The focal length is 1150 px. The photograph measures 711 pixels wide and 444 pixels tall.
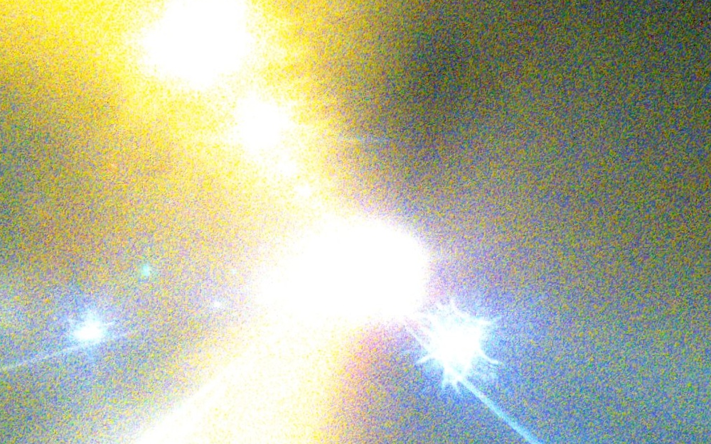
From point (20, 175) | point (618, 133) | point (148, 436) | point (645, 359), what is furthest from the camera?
point (20, 175)

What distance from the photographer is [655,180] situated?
12.8 m

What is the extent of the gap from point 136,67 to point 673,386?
40.4 ft

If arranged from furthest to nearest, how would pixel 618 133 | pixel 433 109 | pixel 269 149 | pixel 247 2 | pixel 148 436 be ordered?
pixel 269 149 > pixel 433 109 > pixel 247 2 > pixel 618 133 > pixel 148 436

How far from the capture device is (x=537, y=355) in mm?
19665

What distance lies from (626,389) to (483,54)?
7.64m

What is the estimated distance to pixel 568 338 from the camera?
57.8 feet

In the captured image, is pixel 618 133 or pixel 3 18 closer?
pixel 618 133

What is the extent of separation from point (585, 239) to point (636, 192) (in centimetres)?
316

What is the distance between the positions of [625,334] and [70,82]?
1172cm

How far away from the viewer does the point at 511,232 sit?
24955mm

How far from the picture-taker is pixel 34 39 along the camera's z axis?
18.2 m

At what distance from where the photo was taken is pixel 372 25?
17.5 metres

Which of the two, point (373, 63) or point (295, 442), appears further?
point (373, 63)

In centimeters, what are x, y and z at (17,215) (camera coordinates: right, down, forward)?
(-729, -12, 2473)

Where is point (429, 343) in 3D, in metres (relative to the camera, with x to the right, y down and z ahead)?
(1.64, 2.58, 25.49)

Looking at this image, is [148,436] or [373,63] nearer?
[148,436]

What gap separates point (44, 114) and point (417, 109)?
8.34m

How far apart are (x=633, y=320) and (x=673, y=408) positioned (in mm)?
2151

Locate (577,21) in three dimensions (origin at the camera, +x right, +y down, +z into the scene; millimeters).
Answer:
(2840, -2442, 14800)

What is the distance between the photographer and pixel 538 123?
19.7 meters

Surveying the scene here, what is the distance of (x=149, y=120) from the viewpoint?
88.6 ft

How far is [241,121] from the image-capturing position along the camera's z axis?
28.3 metres
